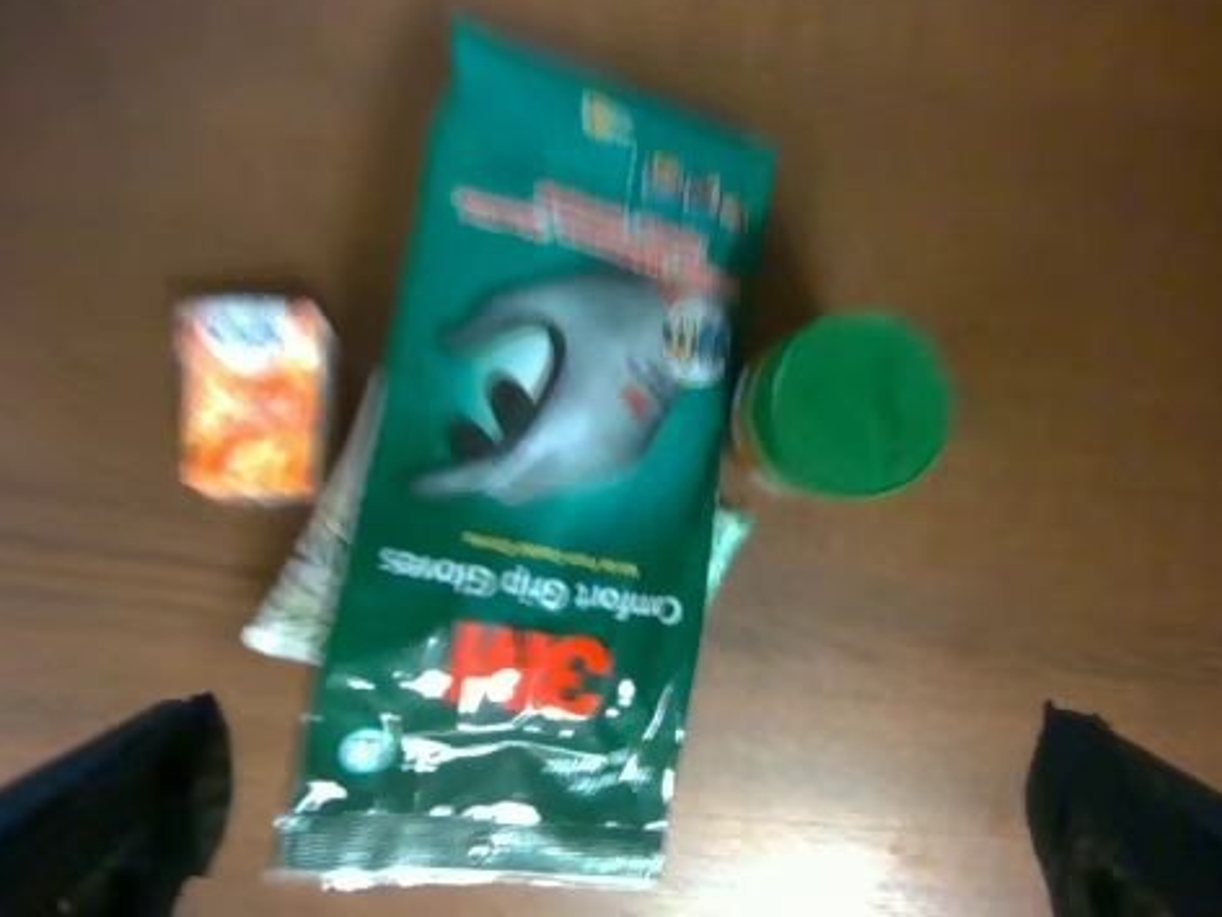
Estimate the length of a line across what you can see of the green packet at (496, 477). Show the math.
Physical size: about 12.6 cm
Opposite edges: (376, 451), (710, 525)
Size in pixels = sqrt((710 - 376)^2 + (525 - 451)^2) = 342 px
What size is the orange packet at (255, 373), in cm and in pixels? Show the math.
Physical size: about 8.0 cm
Opposite edges: (255, 294), (255, 501)
Size in pixels = 501 - 294 = 207 px
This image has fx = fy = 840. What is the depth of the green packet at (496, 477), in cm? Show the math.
Depth = focal length * physical size / size in pixels = 840 * 12.6 / 342 = 30.9 cm
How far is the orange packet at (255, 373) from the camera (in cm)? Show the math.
Depth = focal length * physical size / size in pixels = 840 * 8.0 / 207 = 32.5 cm
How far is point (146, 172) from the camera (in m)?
0.345
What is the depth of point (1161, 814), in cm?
7.2
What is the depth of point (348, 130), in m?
0.354
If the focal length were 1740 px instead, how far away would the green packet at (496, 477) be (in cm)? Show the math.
Depth = focal length * physical size / size in pixels = 1740 * 12.6 / 342 = 64.1 cm
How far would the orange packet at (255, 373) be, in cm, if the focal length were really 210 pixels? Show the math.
Depth = focal length * physical size / size in pixels = 210 * 8.0 / 207 = 8.1 cm
